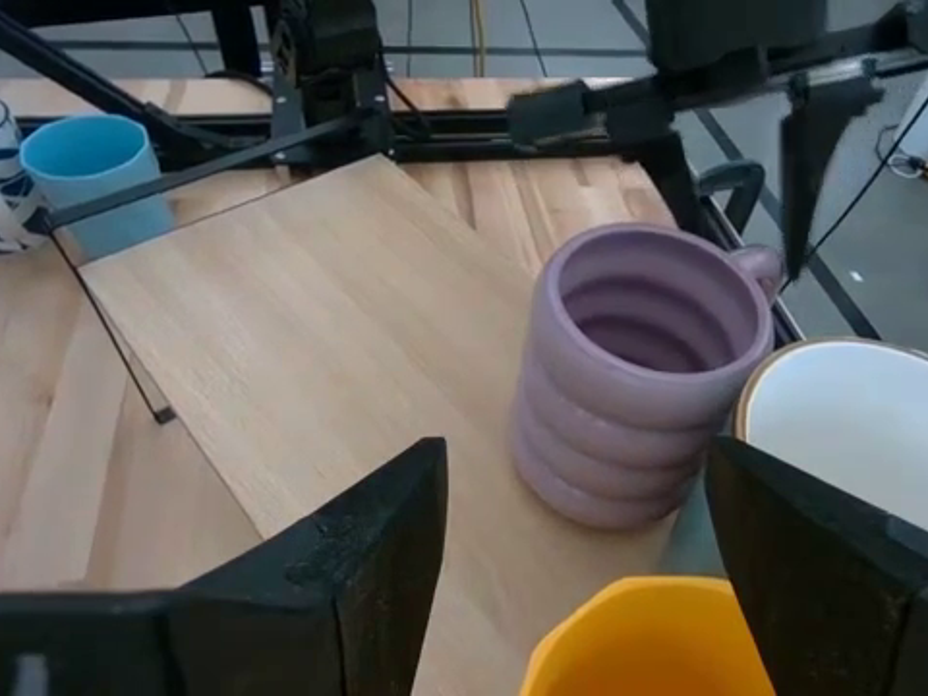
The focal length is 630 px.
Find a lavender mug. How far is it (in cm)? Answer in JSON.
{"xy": [652, 337], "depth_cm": 27.7}
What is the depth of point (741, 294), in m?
0.239
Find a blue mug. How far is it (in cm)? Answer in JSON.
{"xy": [89, 155], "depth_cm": 50.9}
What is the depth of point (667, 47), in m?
0.225
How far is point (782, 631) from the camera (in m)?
0.082
